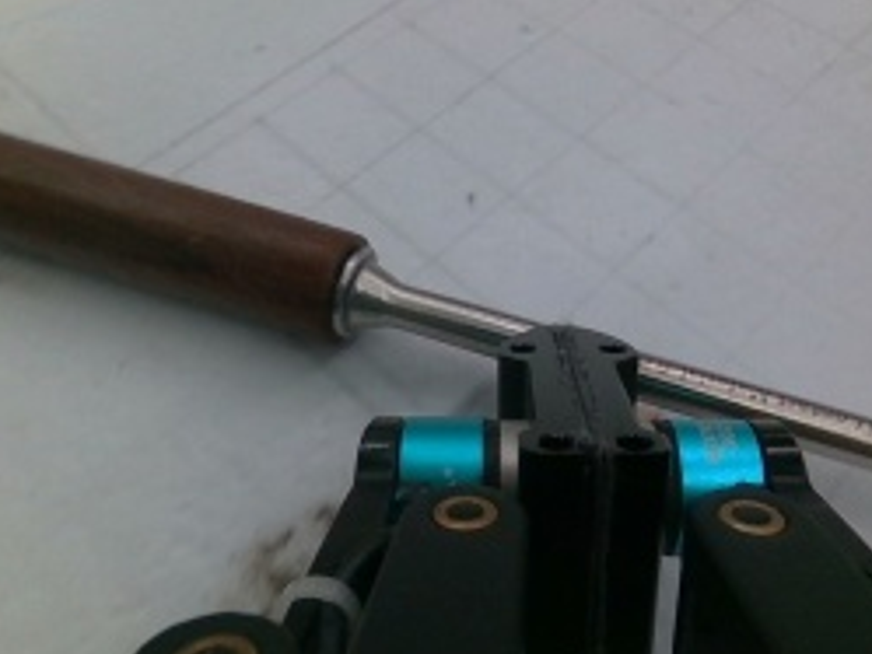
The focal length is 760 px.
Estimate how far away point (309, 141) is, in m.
0.142
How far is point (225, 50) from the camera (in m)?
0.154
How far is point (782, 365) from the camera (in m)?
0.119
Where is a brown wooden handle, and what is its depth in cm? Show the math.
Position in the image: (204, 246)
Opposite edges: (28, 250), (56, 152)
Apparent size = √((56 − 28)² + (250 − 152)²) = 102 px
Physical size ≈ 1.7 cm
Distance = focal length × physical size / apparent size = 760 × 1.7 / 102 = 12.7 cm
